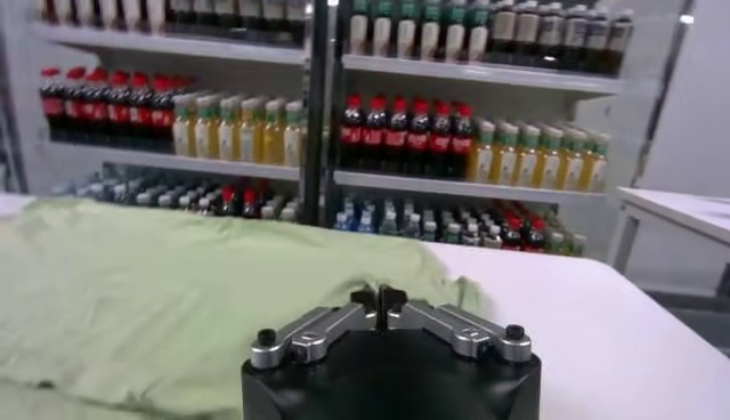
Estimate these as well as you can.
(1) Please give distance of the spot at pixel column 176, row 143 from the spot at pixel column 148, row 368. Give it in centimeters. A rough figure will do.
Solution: roughly 114 centimeters
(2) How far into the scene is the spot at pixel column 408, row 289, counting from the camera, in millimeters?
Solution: It's 394 millimeters away.
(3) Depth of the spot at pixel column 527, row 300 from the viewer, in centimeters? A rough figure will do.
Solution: Approximately 40 centimeters.
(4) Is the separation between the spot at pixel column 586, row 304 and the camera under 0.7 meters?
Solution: Yes.
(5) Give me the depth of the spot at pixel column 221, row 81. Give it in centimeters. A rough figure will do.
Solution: The depth is 149 centimeters.
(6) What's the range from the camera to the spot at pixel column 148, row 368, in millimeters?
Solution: I'd estimate 261 millimeters.
